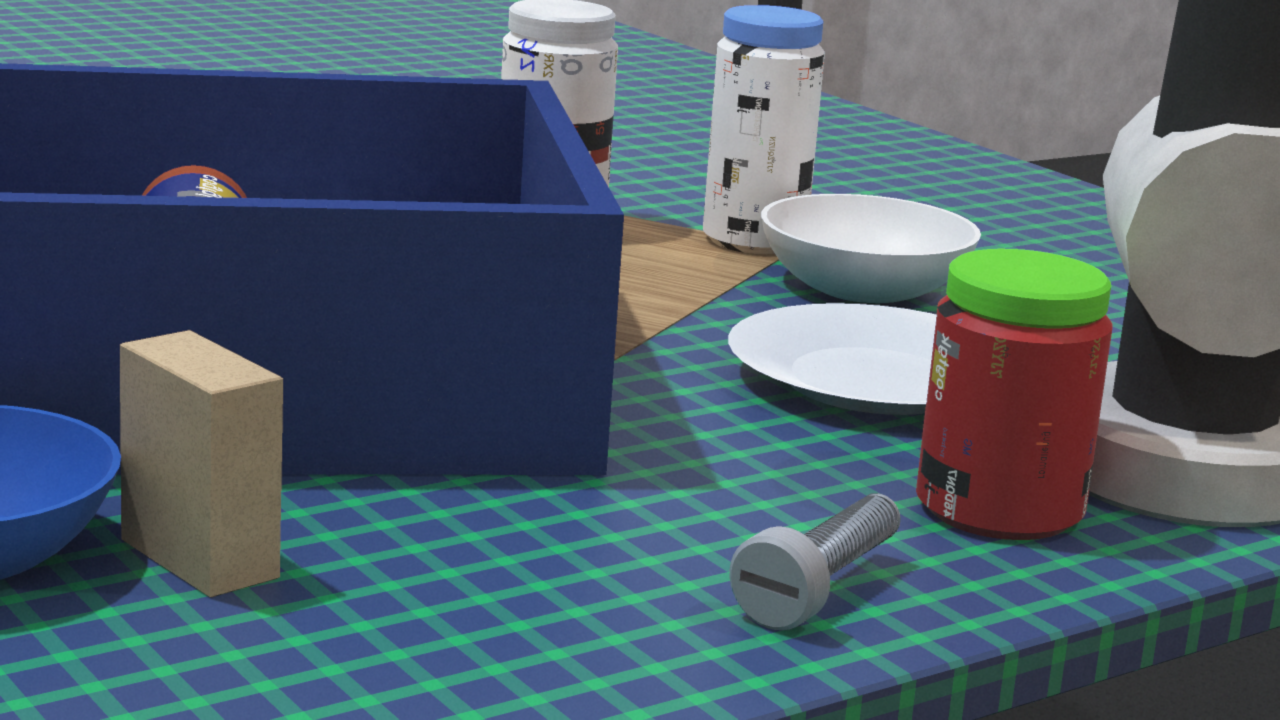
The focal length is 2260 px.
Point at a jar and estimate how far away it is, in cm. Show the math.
Position in the image: (761, 120)
Opposite edges: (711, 125), (816, 134)
Span in the image = sqrt((816 - 711)^2 + (134 - 125)^2) = 105 px
Actual span: about 6.2 cm
Depth = focal length * actual span / span in the image = 2260 * 6.2 / 105 = 133.4 cm
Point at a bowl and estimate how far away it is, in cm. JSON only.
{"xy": [868, 234], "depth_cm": 134.1}
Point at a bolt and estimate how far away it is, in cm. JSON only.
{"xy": [803, 564], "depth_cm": 85.1}
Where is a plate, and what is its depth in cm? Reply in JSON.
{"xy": [844, 354], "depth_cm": 117.3}
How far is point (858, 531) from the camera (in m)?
0.901
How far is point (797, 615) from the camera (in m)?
0.857
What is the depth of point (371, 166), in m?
1.191
